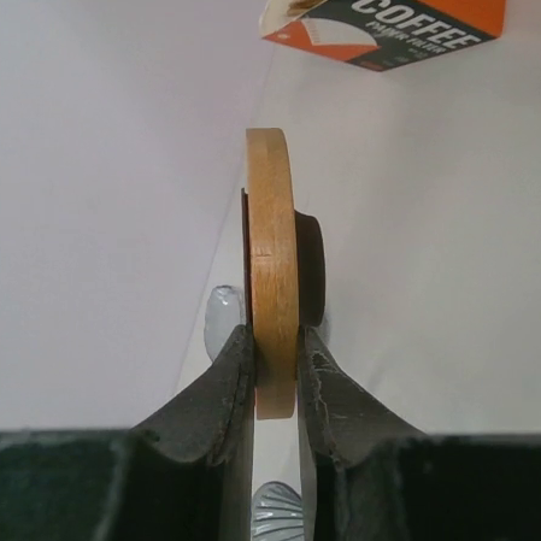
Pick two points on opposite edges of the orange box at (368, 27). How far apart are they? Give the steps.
Real span ≈ 18.3 cm
Edge pixels: (260, 27), (503, 27)
Span in pixels = 503 − 260 = 243 px
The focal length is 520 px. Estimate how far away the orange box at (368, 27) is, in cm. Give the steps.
Distance from the camera = focal length × real span ÷ span in pixels = 520 × 18.3 ÷ 243 = 39.2 cm
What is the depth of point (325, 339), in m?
0.51
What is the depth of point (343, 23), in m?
0.38
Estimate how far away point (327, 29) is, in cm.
39.1
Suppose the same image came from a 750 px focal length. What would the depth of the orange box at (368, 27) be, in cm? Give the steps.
Distance from the camera = focal length × real span ÷ span in pixels = 750 × 18.3 ÷ 243 = 56.5 cm
